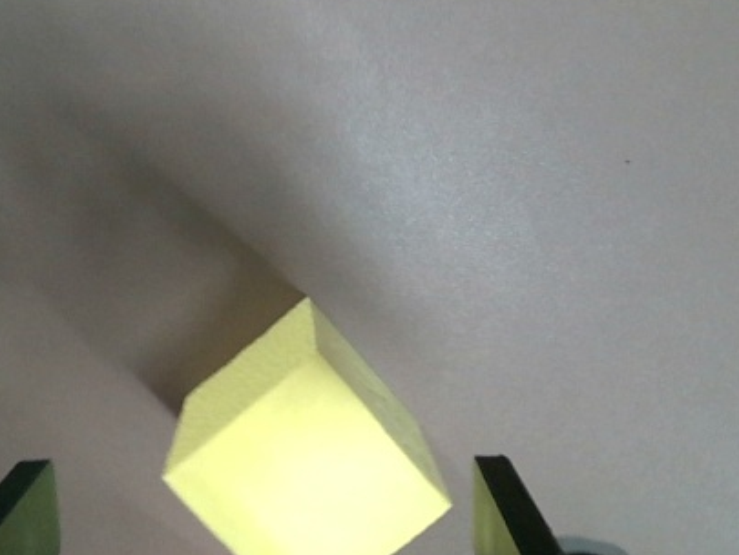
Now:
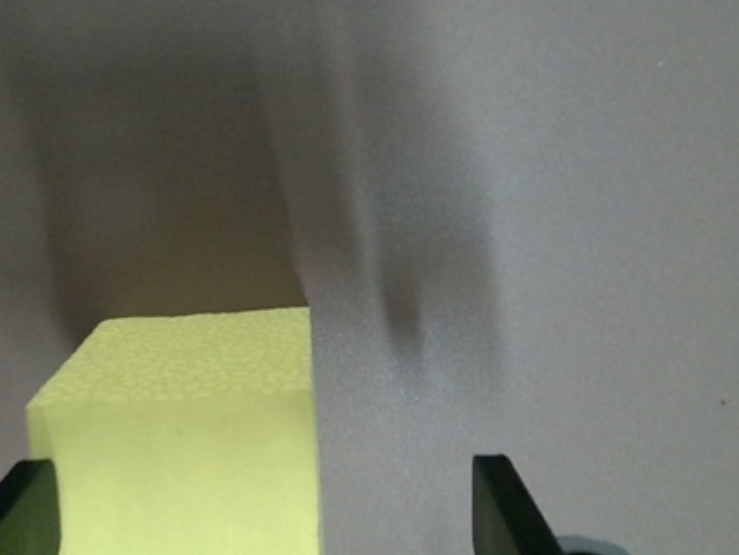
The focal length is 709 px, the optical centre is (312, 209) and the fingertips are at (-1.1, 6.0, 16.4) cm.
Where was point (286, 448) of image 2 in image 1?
[328, 396]
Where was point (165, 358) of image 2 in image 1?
[229, 393]
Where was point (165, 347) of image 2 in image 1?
[227, 386]
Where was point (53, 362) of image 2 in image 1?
[167, 436]
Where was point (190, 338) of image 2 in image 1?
[241, 370]
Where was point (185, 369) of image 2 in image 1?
[243, 391]
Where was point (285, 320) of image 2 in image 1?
[294, 316]
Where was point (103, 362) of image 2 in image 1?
[195, 422]
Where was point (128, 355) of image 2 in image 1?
[208, 407]
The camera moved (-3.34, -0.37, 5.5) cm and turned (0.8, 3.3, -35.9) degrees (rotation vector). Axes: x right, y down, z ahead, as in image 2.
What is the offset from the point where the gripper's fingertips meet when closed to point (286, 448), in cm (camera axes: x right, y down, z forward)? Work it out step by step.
In image 1: (328, 396)
Lens distortion: small
Corrected for the turn = (328, 396) rotated by (-0.8, -3.3, 35.9) degrees = (173, 368)
Parallax in x = 173 - 286 = -113 px
Pixels from centre = 173 - 312 = -139 px
Depth = (focal length * move right - pixels from centre * move ahead) / parallax = (709 * (-3.34) - (-139) * 5.5) / (-113) = (-2368.06 - (-764.5)) / (-113) = -1603.56 / (-113) = 14.2 cm
Right of the camera = (x - centre x) * depth / focal length = (286 - 312) * 14.2 / 709 = -0.5 cm
Down from the camera = (y - centre y) * depth / focal length = (448 - 209) * 14.2 / 709 = 4.8 cm
Offset = (right, down, depth) - fingertips = (-0.5, 4.8, 14.2) - (-1.1, 6.0, 16.4) = (0.6, -1.2, -2.2) cm
Is that point where the fingertips would close? maybe
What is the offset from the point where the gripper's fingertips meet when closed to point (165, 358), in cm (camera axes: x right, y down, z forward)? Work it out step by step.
In image 1: (229, 393)
Lens distortion: small
Corrected for the turn = (229, 393) rotated by (-0.8, -3.3, 35.9) degrees = (93, 308)
Parallax in x = 93 - 165 = -72 px
Pixels from centre = 93 - 312 = -219 px
Depth = (focal length * move right - pixels from centre * move ahead) / parallax = (709 * (-3.34) - (-219) * 5.5) / (-72) = (-2368.06 - (-1204.5)) / (-72) = -1163.56 / (-72) = 16.2 cm
Right of the camera = (x - centre x) * depth / focal length = (165 - 312) * 16.2 / 709 = -3.4 cm
Down from the camera = (y - centre y) * depth / focal length = (358 - 209) * 16.2 / 709 = 3.4 cm
Offset = (right, down, depth) - fingertips = (-3.4, 3.4, 16.2) - (-1.1, 6.0, 16.4) = (-2.3, -2.6, -0.2) cm
Is that point where the fingertips would close? no
